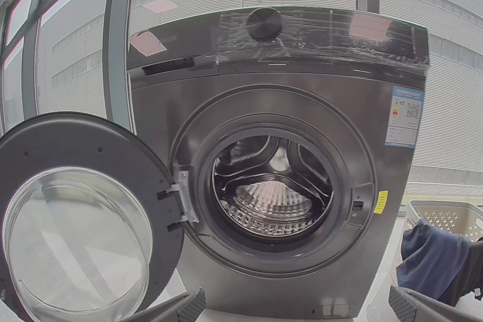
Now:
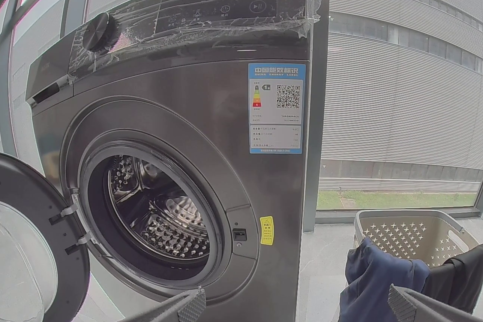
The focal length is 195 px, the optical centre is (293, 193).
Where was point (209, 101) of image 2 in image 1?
[364, 105]
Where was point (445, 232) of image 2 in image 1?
[473, 220]
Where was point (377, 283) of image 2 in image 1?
[435, 251]
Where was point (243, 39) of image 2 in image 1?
[392, 69]
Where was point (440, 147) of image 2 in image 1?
[462, 150]
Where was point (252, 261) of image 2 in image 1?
[359, 228]
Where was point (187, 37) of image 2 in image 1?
[358, 57]
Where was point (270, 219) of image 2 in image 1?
[386, 192]
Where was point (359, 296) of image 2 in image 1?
[418, 265]
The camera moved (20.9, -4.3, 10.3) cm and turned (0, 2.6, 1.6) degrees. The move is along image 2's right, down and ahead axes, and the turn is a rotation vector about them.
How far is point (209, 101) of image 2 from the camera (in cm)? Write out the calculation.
In image 1: (364, 105)
Lens distortion: too large to triangulate
Depth ≈ 21.5 cm
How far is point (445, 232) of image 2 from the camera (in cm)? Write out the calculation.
In image 1: (473, 220)
Lens distortion: too large to triangulate
Depth ≈ 59.0 cm
